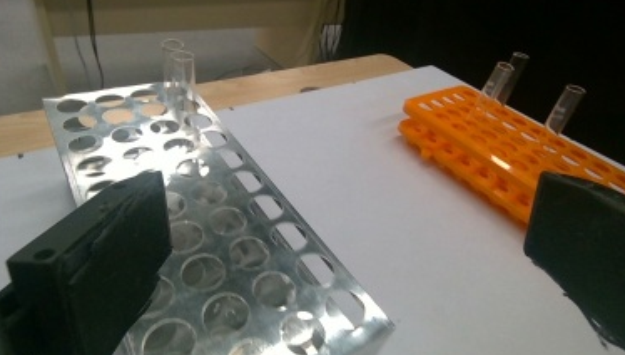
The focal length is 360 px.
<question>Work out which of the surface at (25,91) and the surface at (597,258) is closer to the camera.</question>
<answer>It looks like the surface at (597,258) is nearer.</answer>
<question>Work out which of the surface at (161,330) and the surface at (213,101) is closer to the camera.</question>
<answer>It looks like the surface at (161,330) is nearer.</answer>
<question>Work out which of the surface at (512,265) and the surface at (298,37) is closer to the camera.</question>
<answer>It looks like the surface at (512,265) is nearer.</answer>
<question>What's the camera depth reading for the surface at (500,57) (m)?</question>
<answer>Roughly 1.133 metres.</answer>
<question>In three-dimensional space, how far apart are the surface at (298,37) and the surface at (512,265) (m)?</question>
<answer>It comes to 1.855 metres.</answer>
